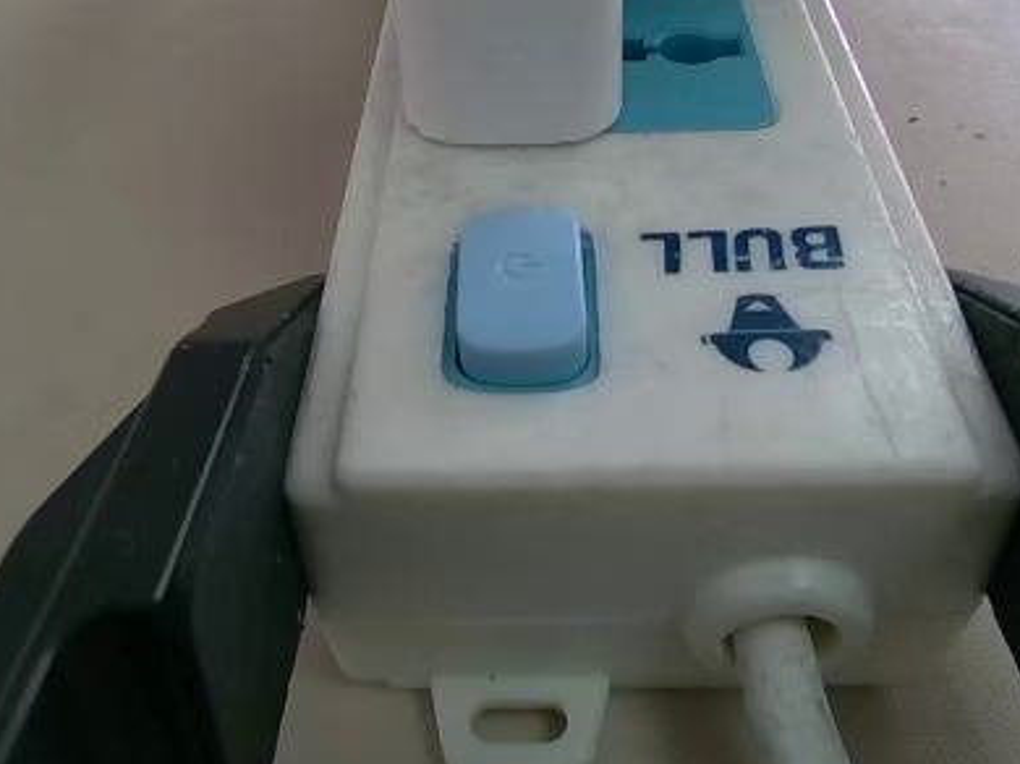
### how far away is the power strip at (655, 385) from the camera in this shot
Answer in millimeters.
84 mm

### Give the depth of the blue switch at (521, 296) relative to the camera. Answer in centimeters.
8.7 cm

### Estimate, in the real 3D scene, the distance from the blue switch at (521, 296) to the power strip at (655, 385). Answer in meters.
0.013 m

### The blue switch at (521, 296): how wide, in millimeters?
12 mm

